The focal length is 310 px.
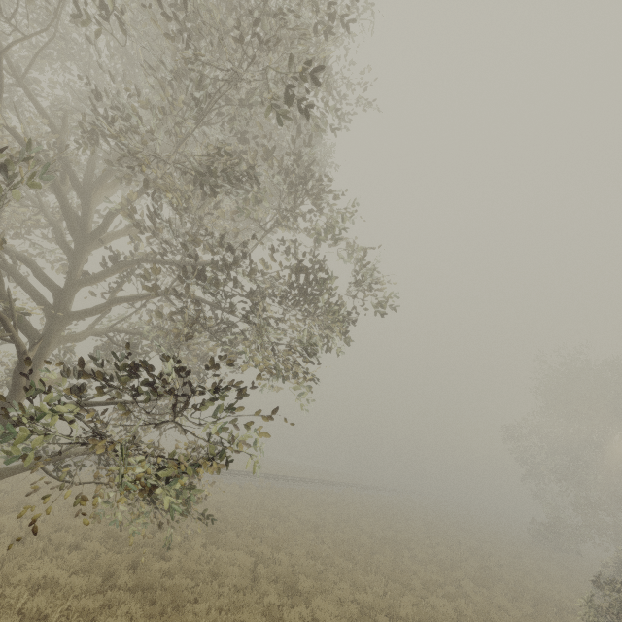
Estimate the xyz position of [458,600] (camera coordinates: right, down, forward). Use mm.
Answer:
(5922, 11628, 12508)

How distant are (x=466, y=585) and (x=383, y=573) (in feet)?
13.5

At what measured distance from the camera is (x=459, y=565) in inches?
700

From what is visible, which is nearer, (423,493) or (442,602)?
(442,602)

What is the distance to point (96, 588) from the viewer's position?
344 inches

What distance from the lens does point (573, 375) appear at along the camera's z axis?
30484 mm

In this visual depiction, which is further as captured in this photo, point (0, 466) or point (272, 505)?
point (272, 505)

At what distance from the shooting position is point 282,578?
1123cm

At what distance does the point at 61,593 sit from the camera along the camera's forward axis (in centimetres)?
750

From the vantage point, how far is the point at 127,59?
9234 millimetres

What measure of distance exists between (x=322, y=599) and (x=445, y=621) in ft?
13.9

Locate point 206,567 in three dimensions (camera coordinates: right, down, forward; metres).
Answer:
(-3.59, 8.79, 10.67)

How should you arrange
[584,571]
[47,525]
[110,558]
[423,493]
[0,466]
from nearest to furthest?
1. [110,558]
2. [47,525]
3. [0,466]
4. [584,571]
5. [423,493]

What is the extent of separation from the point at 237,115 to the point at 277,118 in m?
2.80

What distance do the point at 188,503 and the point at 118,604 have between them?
9.40 ft

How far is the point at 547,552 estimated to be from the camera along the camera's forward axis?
93.0ft

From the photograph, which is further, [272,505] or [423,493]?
[423,493]

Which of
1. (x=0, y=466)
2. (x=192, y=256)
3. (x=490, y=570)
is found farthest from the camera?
(x=490, y=570)

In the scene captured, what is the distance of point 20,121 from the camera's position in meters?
6.61

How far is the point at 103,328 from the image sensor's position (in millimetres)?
9297
